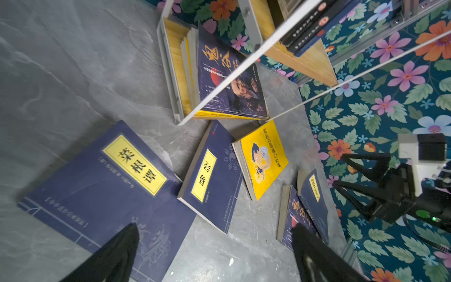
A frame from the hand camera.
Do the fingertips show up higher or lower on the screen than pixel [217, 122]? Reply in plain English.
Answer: In the photo, the fingertips appear lower than pixel [217, 122].
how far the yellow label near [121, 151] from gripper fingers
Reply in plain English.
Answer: Distance is 7.4 inches.
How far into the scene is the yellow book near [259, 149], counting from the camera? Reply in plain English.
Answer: It's 16.3 inches away.
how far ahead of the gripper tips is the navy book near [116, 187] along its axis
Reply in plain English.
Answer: That'd be 4.1 inches.
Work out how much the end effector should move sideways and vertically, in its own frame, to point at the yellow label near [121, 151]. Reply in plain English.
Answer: Shift 5.1 inches to the left and 0.8 inches down.
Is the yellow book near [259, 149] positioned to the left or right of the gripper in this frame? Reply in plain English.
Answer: Right, as far as I can tell.
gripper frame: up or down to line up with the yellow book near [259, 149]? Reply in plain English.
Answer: In the gripper frame, pointing straight at the yellow book near [259, 149] requires the gripper to move down.
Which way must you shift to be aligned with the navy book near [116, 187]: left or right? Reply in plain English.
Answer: For the navy book near [116, 187], it's left.
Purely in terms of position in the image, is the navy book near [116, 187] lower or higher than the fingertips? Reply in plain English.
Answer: The navy book near [116, 187] is higher in the image.
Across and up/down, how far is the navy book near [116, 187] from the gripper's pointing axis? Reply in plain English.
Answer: The in-plane displacement from the gripper axis to the navy book near [116, 187] amounts to 5.2 inches to the left and 2.2 inches down.
